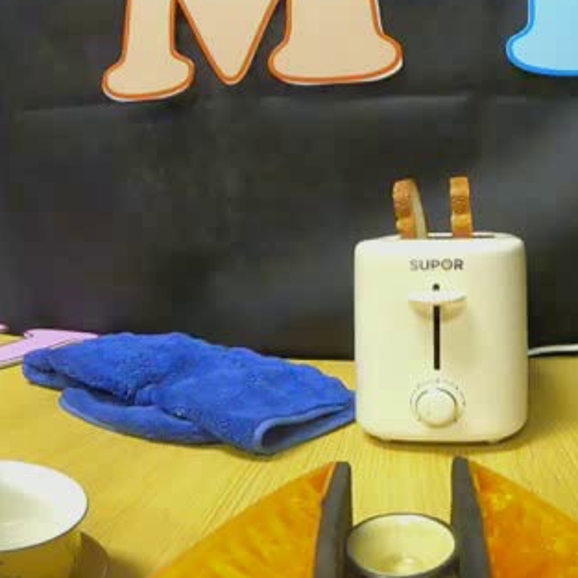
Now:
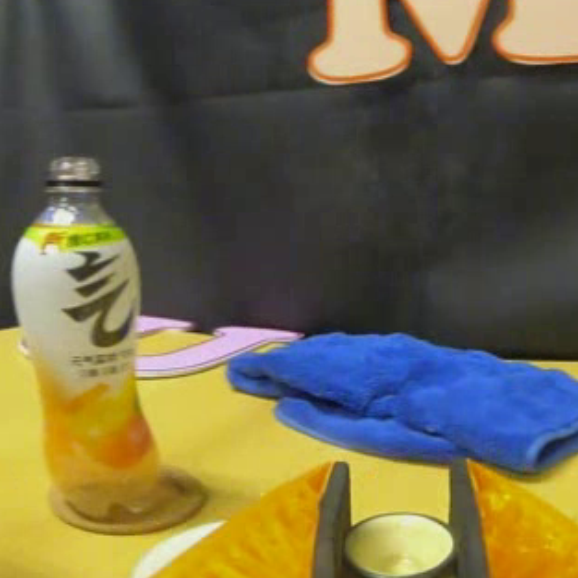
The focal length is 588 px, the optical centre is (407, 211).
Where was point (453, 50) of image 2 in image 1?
[231, 71]
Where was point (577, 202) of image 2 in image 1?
[342, 212]
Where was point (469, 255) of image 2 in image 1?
[243, 261]
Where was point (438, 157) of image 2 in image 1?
[214, 170]
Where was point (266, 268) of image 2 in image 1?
[68, 273]
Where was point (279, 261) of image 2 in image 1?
[78, 266]
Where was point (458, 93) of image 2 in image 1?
[236, 110]
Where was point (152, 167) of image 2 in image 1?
out of view
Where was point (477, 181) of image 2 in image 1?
[248, 193]
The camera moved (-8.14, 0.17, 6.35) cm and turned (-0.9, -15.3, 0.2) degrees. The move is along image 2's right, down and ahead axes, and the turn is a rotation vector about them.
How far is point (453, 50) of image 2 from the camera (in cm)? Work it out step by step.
Match in image 1: (231, 71)
Lens distortion: too large to triangulate
Depth by eye ≈ 63.8 cm
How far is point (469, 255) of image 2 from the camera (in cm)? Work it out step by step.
Match in image 1: (243, 261)
Lens distortion: too large to triangulate
Depth by eye ≈ 67.9 cm
